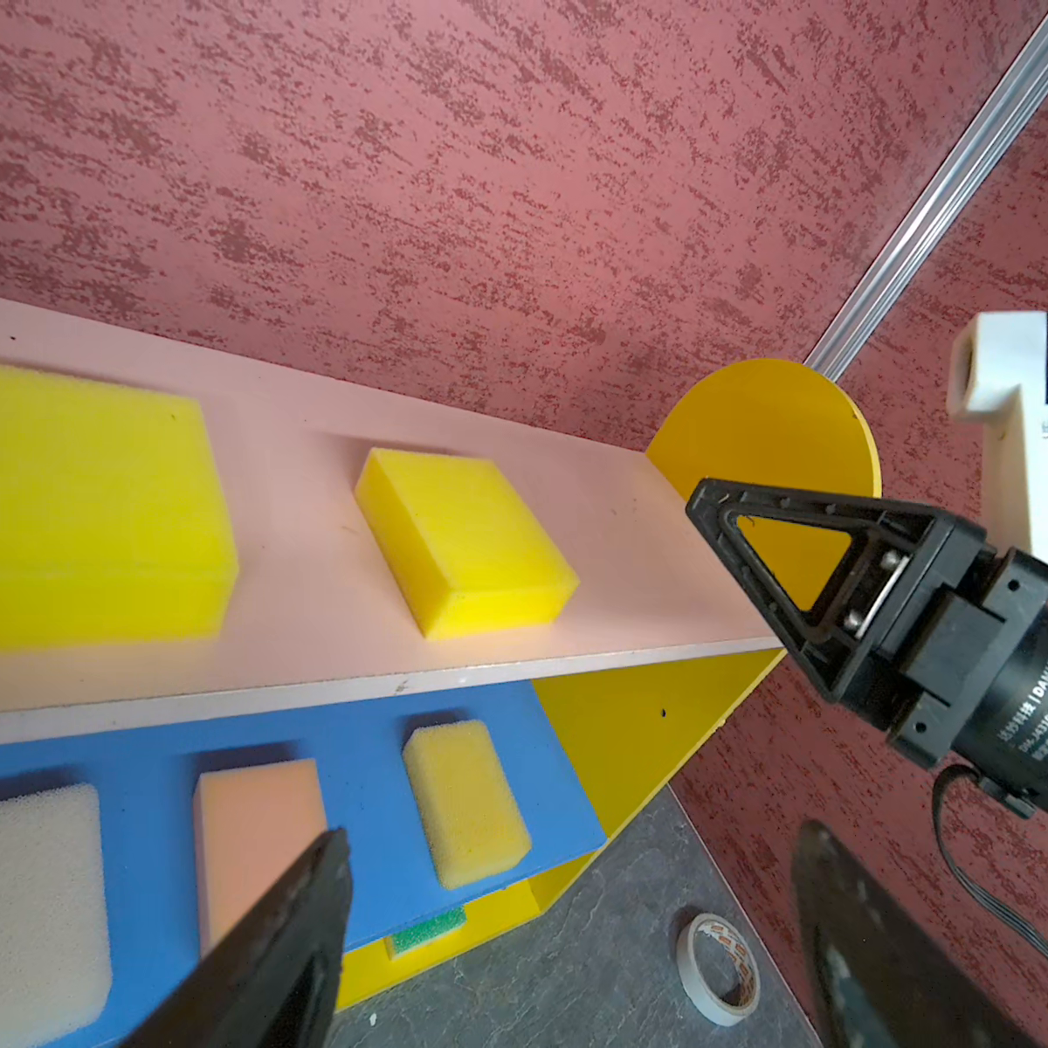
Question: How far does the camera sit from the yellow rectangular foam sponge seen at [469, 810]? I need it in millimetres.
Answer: 457 mm

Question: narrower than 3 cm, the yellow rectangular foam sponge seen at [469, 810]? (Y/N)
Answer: N

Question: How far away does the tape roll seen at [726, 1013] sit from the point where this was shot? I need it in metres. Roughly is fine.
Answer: 0.60 m

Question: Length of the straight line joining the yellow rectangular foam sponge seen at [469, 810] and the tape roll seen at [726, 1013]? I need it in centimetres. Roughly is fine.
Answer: 38 cm

